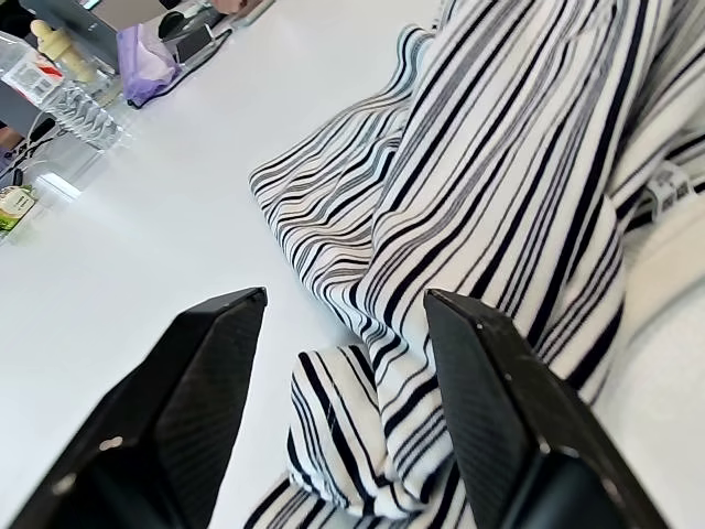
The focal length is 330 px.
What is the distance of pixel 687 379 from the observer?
9.8 cm

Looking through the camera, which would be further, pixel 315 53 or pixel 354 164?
pixel 315 53

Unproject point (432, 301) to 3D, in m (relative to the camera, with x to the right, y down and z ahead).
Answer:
(0.022, 0.005, 0.093)

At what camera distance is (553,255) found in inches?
4.60

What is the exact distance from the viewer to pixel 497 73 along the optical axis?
0.543ft

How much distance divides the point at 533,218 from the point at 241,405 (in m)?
0.118

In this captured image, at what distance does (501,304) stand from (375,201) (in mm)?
99

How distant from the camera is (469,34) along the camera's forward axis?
0.176m

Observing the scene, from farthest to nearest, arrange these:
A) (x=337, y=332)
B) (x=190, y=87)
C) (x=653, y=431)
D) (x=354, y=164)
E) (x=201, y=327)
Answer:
(x=190, y=87), (x=354, y=164), (x=337, y=332), (x=653, y=431), (x=201, y=327)

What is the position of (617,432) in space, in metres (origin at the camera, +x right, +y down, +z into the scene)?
(0.078, 0.045, 0.100)

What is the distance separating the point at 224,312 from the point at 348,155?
185mm

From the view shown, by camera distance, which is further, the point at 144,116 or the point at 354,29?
the point at 144,116

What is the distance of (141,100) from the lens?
60.7cm

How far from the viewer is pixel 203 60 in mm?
569

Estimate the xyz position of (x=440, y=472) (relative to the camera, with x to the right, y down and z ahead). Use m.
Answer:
(0.027, 0.059, 0.104)

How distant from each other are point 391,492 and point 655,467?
7.6 cm

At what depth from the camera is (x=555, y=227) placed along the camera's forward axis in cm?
12.0

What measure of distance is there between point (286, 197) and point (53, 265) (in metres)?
0.334

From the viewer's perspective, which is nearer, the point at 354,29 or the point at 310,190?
the point at 310,190

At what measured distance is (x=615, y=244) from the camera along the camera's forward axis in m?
0.113

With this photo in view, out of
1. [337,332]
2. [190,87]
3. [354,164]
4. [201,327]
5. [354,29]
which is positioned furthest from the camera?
[190,87]

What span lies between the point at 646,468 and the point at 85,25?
97.9 cm

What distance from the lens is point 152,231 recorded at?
31.2 centimetres
